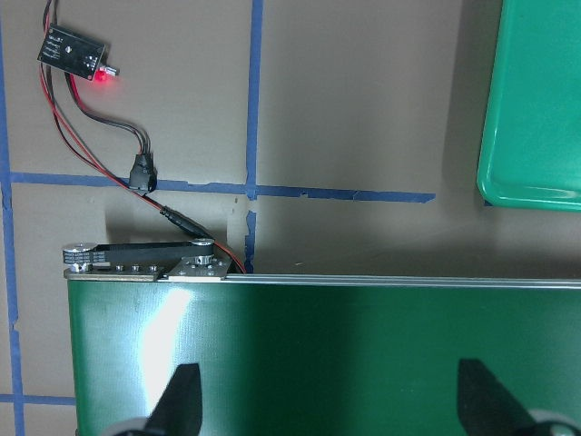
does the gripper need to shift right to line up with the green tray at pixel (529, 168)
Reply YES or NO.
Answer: YES
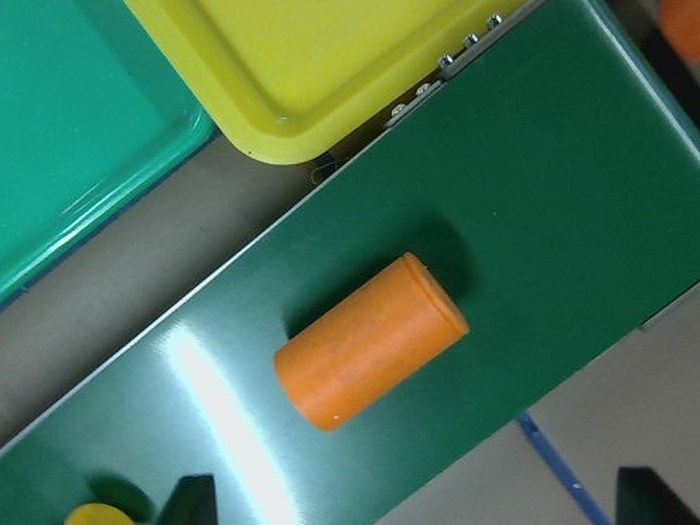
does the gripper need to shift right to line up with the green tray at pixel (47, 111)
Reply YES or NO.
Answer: NO
